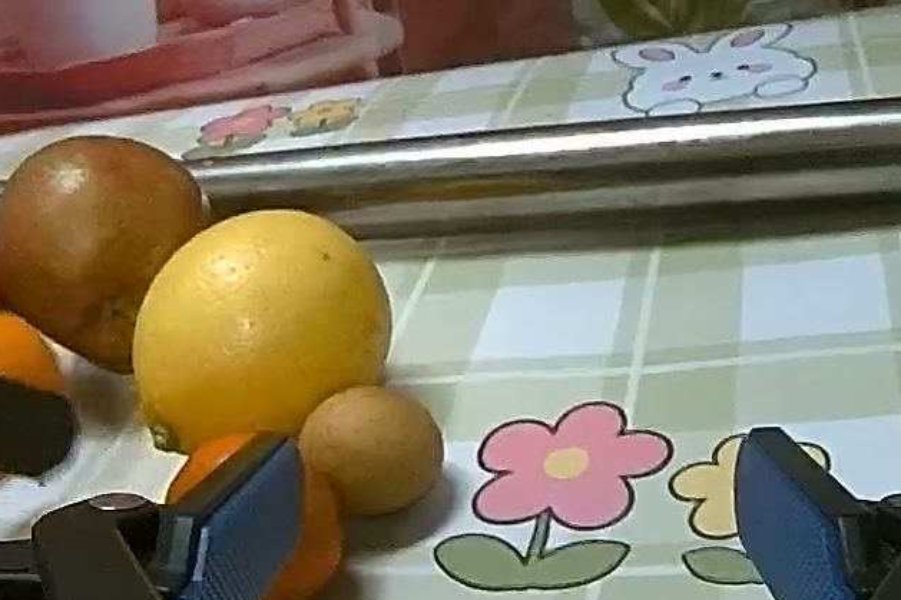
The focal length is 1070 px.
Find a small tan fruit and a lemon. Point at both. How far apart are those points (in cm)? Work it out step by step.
Small tan fruit: pixel (373, 441), depth ≈ 20.5 cm
Lemon: pixel (270, 312), depth ≈ 21.7 cm
Difference across the image ≈ 3.3 cm
Depth difference = 21.7 - 20.5 = 1.2 cm
Total distance = √(difference across the image² + depth difference²) = √(3.3² + 1.2²) = 3.5 cm
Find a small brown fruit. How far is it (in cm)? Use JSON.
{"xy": [95, 215], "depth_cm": 26.0}
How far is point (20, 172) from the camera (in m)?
0.274
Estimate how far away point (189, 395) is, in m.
0.214
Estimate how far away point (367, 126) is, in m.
0.416
